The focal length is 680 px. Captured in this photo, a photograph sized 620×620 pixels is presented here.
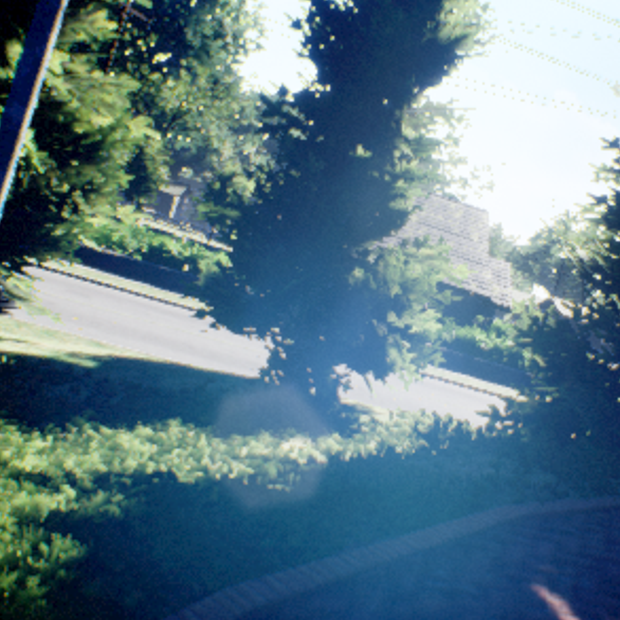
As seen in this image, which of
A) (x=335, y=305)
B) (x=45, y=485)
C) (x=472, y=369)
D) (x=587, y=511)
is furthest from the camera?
(x=472, y=369)

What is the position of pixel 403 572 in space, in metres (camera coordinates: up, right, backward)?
(-1.46, 0.55, -3.83)

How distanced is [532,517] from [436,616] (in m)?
2.28

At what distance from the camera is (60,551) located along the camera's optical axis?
3.30 meters

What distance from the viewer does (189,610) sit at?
301 centimetres

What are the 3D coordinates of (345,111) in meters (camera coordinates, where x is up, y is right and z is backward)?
(2.91, 0.58, -9.81)

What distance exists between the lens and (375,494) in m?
5.49

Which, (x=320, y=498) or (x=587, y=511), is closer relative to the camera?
(x=320, y=498)

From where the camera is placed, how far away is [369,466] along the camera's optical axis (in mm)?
6337

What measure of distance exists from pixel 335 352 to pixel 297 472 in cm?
450

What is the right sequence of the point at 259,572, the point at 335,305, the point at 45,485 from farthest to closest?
1. the point at 335,305
2. the point at 45,485
3. the point at 259,572

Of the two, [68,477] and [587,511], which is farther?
[587,511]

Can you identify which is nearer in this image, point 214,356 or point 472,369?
point 214,356

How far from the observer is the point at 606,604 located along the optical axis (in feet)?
13.4

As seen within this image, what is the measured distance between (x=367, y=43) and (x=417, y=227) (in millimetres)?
23774

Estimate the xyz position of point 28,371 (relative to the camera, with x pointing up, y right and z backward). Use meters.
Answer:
(-0.65, -2.97, -8.15)

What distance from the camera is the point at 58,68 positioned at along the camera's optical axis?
28.8 feet

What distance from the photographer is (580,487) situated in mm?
6403

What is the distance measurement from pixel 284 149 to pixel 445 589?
24.7 ft

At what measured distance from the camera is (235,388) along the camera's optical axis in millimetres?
9518

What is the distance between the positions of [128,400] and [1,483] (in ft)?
11.2

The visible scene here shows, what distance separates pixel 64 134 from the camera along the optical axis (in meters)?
9.39

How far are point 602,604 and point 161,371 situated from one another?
6.83m
